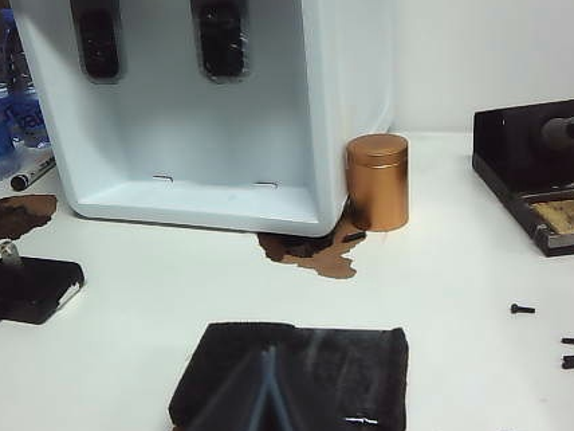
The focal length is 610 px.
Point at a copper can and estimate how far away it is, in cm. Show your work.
Pixel: (376, 155)
Edge pixels: (376, 134), (378, 230)
Apparent span = √((378 − 376)² + (230 − 134)²) = 96 px
True span ≈ 7.4 cm
Depth = focal length × true span / apparent span = 610 × 7.4 / 96 = 47.0 cm
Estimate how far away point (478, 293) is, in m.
0.39
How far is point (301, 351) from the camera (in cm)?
29.8
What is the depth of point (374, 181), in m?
0.46
